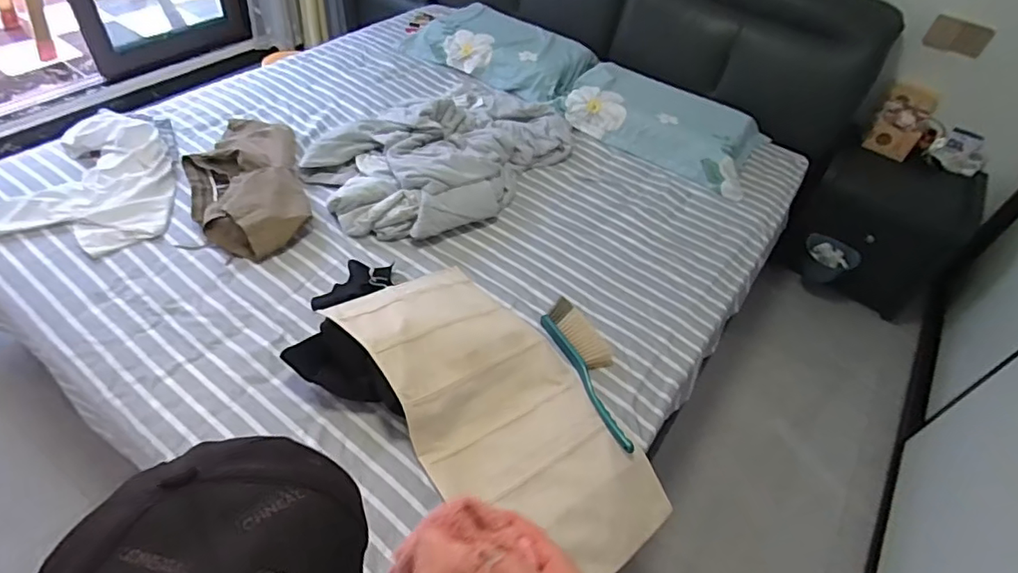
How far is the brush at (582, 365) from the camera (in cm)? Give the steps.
Edge pixels: (546, 313), (634, 451)
Real size across the line of sight ≈ 35.3 cm
Size in pixels = √((634 − 546)² + (451 − 313)²) = 164 px
Focal length ≈ 550 px
Distance from the camera = focal length × real size / size in pixels = 550 × 35.3 / 164 = 118.4 cm
